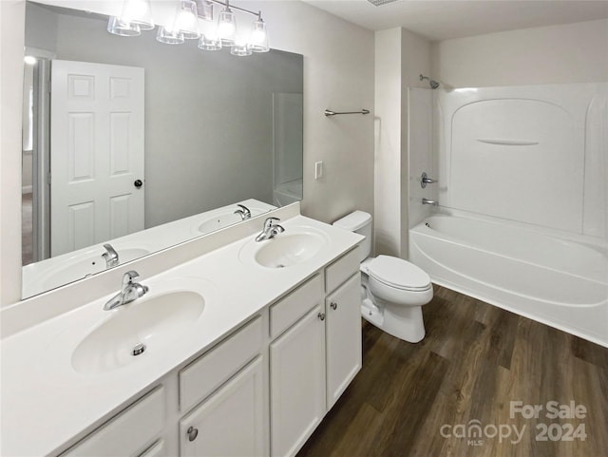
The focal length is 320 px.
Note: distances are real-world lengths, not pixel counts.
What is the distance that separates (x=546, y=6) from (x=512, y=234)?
182 cm

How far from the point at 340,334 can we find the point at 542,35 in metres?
3.04

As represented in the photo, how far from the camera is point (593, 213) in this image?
104 inches

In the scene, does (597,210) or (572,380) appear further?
(597,210)

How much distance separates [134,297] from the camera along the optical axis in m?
1.17

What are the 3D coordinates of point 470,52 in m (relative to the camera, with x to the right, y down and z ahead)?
(1.60, -1.68, 3.07)

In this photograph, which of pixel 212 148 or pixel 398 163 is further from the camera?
pixel 398 163

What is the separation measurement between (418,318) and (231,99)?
186cm

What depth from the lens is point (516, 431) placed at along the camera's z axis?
5.24ft

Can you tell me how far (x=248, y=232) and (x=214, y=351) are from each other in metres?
0.93

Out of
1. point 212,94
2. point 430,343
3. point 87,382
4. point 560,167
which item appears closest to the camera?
point 87,382

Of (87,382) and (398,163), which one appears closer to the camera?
(87,382)

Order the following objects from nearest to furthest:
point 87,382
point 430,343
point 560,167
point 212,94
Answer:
point 87,382 < point 212,94 < point 430,343 < point 560,167

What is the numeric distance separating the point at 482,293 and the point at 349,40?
2.36 meters

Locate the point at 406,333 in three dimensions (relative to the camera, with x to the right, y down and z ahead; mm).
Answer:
(726, 743, 2281)

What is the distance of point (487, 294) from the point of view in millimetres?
2750

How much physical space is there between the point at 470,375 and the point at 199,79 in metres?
2.25

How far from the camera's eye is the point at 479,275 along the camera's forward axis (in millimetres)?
2781

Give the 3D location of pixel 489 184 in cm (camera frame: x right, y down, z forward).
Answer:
(184, -43, 318)

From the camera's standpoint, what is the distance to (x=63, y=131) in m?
1.13

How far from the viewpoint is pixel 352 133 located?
8.71 ft

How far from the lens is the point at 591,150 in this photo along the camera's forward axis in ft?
8.55

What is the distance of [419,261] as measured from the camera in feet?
10.3
